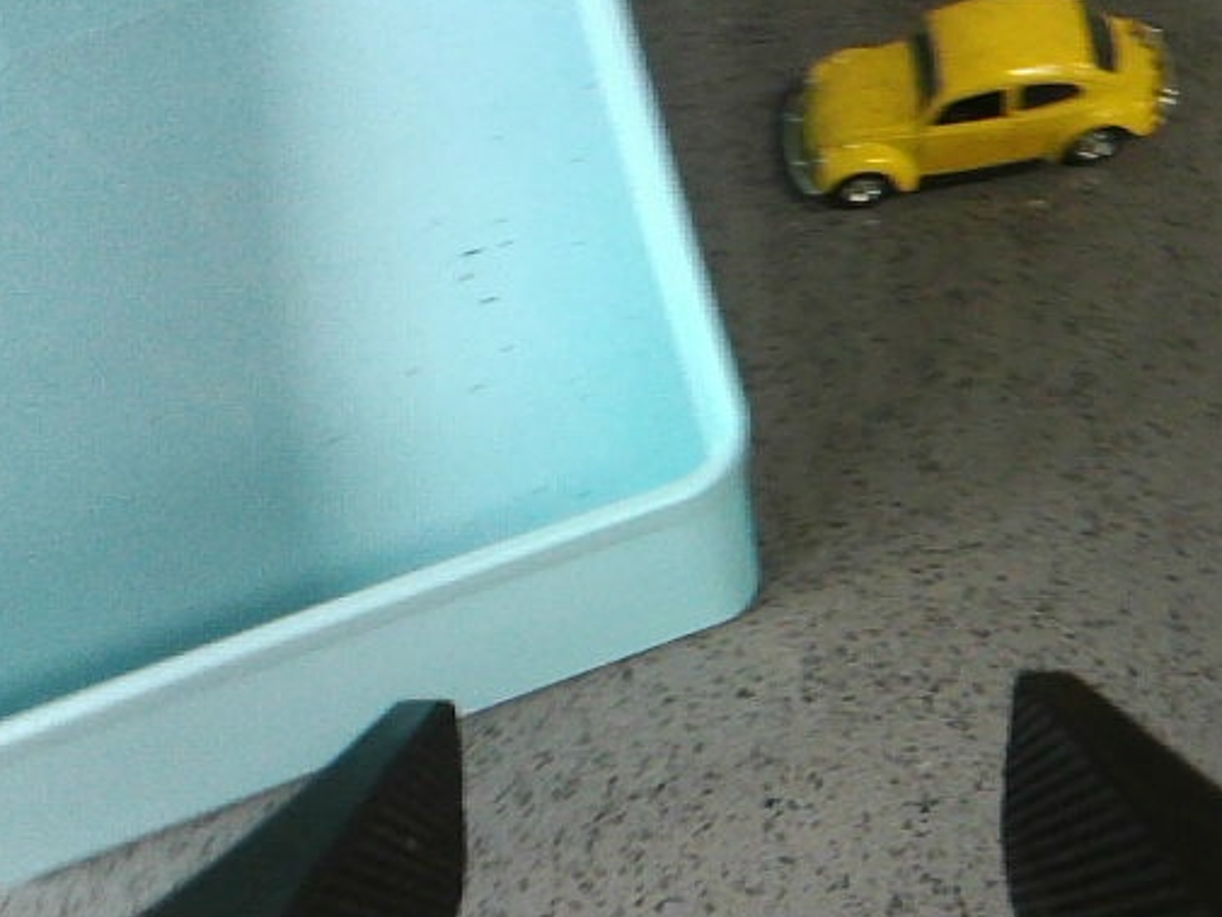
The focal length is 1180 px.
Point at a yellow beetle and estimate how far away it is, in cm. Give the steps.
Pixel: (1003, 78)
Edge pixels: (782, 127), (1167, 54)
Size in pixels = √((1167 - 782)² + (127 - 54)²) = 392 px
True size ≈ 11.6 cm
Depth = focal length × true size / size in pixels = 1180 × 11.6 / 392 = 34.9 cm
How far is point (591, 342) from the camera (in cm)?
35.3
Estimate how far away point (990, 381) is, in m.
0.334
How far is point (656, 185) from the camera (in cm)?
25.1
